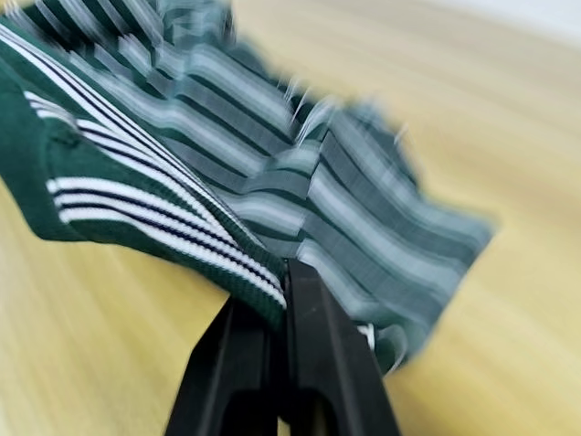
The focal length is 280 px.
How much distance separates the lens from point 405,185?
0.183 metres

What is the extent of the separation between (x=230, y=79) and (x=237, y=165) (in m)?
0.083

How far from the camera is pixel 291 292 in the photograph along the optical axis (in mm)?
65

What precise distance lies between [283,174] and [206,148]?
0.065 meters

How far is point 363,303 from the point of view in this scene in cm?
14.0

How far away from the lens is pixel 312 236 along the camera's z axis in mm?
161

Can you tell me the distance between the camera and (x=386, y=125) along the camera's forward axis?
0.215m

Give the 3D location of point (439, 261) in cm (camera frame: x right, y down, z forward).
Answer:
(8.3, 2.4, 15.3)

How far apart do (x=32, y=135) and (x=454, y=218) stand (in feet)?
0.668

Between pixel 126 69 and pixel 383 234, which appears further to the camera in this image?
pixel 126 69

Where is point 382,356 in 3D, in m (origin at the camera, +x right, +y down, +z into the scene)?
(0.043, 0.065, 0.127)

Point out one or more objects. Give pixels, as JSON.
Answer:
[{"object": "hem band", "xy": [137, 218]}]

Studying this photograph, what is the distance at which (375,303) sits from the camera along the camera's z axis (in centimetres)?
14.0

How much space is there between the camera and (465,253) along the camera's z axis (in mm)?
156

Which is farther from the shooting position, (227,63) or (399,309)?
(227,63)

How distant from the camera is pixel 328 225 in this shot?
165 millimetres

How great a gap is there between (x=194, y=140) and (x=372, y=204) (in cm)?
13.7
